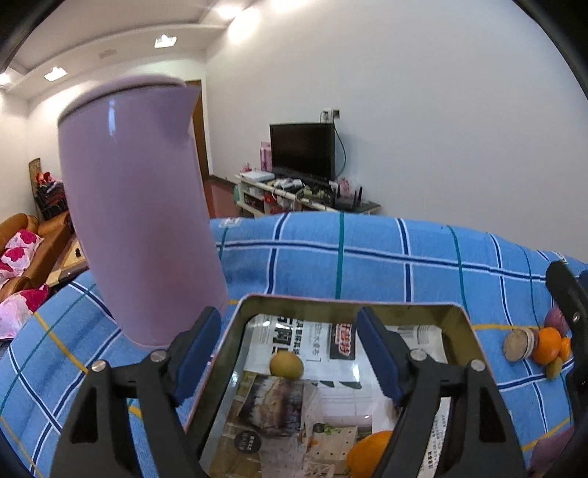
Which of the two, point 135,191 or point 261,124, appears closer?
point 135,191

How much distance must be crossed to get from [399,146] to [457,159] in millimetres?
390

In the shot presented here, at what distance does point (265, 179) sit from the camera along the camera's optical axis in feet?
6.570

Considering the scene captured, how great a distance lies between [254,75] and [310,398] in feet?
9.427

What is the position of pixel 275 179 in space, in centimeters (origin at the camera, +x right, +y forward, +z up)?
(-11.4, 193.9, 64.2)

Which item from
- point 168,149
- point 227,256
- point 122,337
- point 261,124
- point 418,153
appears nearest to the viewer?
point 168,149

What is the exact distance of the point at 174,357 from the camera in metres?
0.070

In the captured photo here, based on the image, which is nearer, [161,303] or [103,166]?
[103,166]

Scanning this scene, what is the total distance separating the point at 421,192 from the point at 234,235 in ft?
4.255

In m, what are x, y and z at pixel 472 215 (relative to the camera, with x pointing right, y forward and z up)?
(1.034, 0.940, 0.204)

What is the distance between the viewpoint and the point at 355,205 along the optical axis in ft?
4.525

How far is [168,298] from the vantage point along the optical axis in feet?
0.529

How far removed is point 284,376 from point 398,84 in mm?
1553

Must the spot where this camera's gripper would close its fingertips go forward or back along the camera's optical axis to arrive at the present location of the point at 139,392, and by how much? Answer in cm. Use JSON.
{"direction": "back", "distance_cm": 8.2}

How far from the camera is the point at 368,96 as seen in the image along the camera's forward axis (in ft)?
3.883

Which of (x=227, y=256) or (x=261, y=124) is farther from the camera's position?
(x=261, y=124)

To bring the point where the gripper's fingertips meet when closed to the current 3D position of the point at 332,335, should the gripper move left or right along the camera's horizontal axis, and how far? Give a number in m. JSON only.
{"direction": "right", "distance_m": 0.040}

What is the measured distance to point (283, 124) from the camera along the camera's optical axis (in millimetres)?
1737

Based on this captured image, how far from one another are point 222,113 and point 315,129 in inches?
87.17

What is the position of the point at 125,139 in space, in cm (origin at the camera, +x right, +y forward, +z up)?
(-10.0, 9.8, 6.9)

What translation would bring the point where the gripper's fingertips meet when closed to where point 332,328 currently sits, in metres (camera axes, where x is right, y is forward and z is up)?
(0.040, 0.064, -0.035)

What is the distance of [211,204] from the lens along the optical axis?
290.5cm

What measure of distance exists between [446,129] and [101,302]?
4.923 feet

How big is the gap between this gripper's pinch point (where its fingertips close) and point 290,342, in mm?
73

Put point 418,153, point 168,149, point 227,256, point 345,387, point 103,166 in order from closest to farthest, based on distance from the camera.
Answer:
point 103,166, point 168,149, point 345,387, point 227,256, point 418,153

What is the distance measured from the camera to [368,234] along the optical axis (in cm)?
25.6

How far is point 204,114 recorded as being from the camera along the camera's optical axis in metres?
3.356
